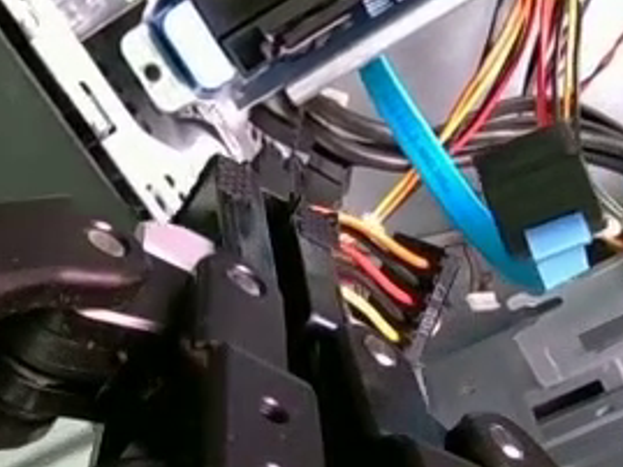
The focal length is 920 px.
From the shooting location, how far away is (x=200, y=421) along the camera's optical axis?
0.289 ft

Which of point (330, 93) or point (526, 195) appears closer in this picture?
point (526, 195)

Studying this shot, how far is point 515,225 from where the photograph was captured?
133 millimetres

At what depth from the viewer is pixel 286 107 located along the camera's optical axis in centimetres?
26.0

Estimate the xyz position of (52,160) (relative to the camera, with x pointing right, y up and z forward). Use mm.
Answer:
(-48, 14, 166)

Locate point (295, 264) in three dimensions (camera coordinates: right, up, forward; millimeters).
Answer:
(-3, -5, 143)

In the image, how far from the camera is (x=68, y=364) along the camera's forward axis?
107 mm

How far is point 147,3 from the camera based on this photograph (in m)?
0.174

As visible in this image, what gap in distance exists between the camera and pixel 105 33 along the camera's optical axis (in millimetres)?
174

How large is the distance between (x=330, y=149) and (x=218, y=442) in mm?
194

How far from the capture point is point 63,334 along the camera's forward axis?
0.105 meters

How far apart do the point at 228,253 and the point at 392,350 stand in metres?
0.027

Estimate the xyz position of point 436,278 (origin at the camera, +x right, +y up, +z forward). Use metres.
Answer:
(0.024, -0.009, 0.183)

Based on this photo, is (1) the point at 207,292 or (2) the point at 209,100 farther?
(2) the point at 209,100

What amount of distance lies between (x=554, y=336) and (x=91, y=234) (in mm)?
227

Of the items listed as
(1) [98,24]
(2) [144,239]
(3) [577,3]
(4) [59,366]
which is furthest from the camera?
(3) [577,3]

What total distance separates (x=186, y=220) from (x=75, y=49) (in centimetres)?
3.9

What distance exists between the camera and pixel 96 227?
11.5 centimetres

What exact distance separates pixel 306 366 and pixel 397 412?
18 mm

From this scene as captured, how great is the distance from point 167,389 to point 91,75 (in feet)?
0.261

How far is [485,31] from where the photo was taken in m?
0.321

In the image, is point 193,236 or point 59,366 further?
point 193,236

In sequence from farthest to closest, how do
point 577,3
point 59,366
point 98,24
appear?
point 577,3 → point 98,24 → point 59,366
